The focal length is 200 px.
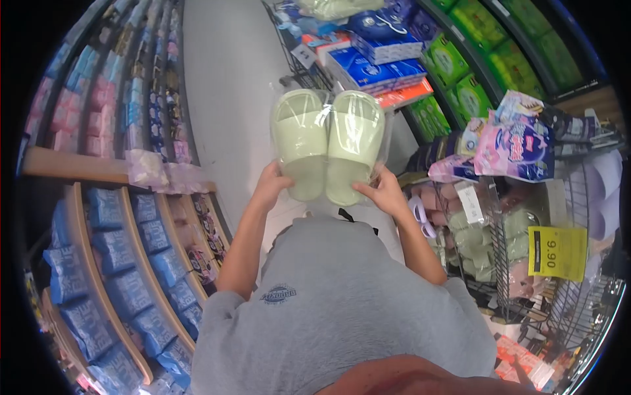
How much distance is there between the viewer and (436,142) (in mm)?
928

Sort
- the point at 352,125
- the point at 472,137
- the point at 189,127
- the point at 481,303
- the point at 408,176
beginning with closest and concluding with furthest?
the point at 352,125 → the point at 472,137 → the point at 481,303 → the point at 408,176 → the point at 189,127

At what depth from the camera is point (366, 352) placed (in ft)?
0.54

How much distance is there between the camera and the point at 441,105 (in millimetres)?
1127

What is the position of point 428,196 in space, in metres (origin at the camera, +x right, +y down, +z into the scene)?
(0.571, -0.060, 1.014)

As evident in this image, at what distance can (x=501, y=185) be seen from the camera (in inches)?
23.80

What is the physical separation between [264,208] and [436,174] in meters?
0.58

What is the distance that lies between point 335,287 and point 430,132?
143.0 centimetres

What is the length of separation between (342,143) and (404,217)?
0.20 metres

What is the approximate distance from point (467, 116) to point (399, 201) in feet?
3.36

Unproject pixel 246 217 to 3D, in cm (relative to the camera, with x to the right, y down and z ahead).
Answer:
(-15.8, 2.2, 39.0)

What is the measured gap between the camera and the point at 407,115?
144.7 centimetres

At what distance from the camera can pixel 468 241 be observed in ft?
2.42

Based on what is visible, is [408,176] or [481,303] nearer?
[481,303]

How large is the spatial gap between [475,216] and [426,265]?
291 millimetres

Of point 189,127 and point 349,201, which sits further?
point 189,127

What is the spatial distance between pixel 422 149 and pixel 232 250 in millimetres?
1174

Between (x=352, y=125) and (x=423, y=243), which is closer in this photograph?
(x=352, y=125)

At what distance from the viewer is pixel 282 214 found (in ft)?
4.58

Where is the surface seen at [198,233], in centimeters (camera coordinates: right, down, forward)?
(-72.1, 15.1, 99.6)

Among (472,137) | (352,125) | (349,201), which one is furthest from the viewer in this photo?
(472,137)

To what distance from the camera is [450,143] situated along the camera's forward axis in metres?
0.82

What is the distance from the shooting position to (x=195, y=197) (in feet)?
3.73
